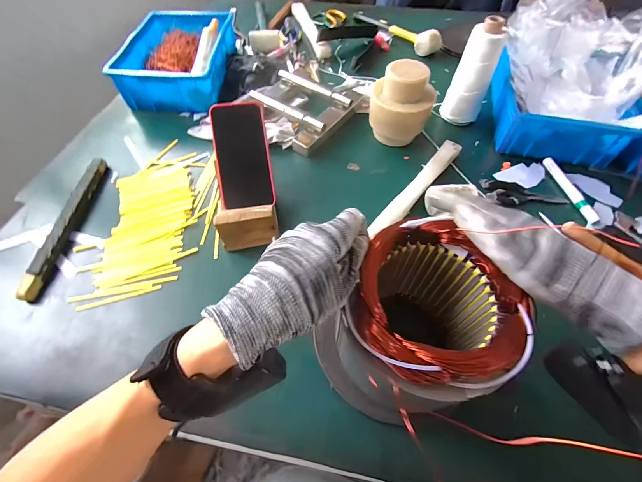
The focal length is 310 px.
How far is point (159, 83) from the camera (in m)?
0.658
